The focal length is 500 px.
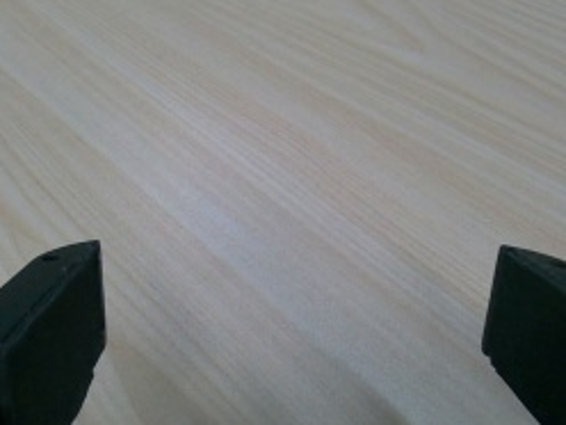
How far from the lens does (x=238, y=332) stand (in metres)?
0.135

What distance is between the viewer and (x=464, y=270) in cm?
15.2

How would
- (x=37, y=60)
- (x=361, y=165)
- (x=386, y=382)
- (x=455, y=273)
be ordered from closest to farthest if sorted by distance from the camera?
(x=386, y=382) < (x=455, y=273) < (x=361, y=165) < (x=37, y=60)

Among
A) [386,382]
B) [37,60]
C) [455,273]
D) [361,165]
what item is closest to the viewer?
[386,382]

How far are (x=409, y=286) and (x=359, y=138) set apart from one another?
0.061 m

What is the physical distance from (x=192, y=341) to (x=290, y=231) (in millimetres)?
46

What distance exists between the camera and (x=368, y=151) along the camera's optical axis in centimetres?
17.9

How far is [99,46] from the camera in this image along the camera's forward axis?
20.7cm

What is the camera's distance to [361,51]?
0.704ft

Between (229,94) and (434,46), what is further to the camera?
(434,46)

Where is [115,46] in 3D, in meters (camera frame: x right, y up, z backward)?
(-0.071, 0.070, -0.207)

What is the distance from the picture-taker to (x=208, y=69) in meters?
0.202

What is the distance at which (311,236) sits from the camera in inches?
6.13

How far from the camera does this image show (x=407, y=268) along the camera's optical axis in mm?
151

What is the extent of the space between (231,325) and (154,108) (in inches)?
3.68

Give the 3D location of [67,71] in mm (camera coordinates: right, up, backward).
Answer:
(-87, 57, -196)

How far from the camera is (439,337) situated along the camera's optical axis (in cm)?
13.8

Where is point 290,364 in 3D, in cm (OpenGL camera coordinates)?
(0.2, -4.0, -13.0)

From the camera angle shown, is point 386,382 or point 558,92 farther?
point 558,92

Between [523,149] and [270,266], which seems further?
[523,149]

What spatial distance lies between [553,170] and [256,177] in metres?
0.103

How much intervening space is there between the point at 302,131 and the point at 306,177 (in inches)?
0.86

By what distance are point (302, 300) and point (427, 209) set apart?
0.178ft
